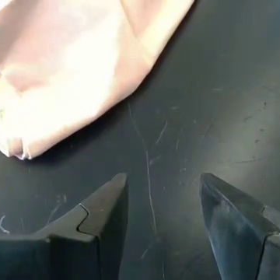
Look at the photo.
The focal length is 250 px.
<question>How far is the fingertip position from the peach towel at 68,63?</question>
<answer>13.6 centimeters.</answer>
